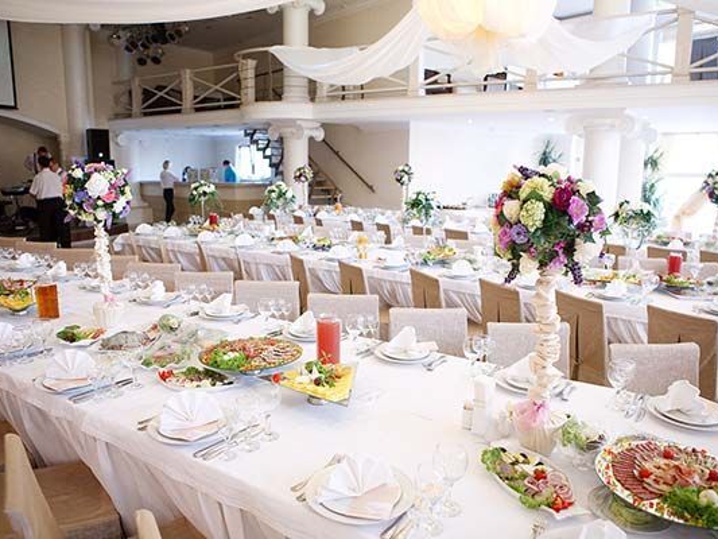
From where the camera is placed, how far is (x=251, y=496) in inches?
68.8

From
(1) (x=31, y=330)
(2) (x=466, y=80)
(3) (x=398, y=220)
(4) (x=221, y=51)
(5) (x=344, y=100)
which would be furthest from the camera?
(4) (x=221, y=51)

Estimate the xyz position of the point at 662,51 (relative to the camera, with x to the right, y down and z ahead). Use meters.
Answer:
(8.20, -5.88, 15.50)

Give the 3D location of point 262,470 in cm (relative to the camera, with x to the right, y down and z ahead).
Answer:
(-30, 63, 182)

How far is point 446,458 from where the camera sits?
1569 mm

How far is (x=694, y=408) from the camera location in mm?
2107

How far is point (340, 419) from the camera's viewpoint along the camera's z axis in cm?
215

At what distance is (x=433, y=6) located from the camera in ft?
10.4

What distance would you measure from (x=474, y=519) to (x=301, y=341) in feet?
5.22

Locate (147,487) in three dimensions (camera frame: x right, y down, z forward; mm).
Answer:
(-810, 834, 2247)

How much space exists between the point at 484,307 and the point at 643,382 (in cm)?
186

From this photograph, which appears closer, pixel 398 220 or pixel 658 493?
pixel 658 493

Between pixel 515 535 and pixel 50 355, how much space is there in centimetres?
236

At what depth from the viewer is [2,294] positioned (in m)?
3.85

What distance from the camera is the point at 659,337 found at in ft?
11.7

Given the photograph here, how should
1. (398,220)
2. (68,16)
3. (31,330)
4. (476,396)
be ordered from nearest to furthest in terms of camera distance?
1. (476,396)
2. (31,330)
3. (68,16)
4. (398,220)

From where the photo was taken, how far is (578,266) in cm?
187

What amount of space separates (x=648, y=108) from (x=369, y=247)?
484 centimetres

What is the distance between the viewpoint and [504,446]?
1927 mm

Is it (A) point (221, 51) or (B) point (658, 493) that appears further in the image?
(A) point (221, 51)

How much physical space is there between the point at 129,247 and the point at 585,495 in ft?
24.4

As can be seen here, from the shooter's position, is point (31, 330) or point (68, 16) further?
point (68, 16)

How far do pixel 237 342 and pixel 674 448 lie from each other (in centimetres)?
185
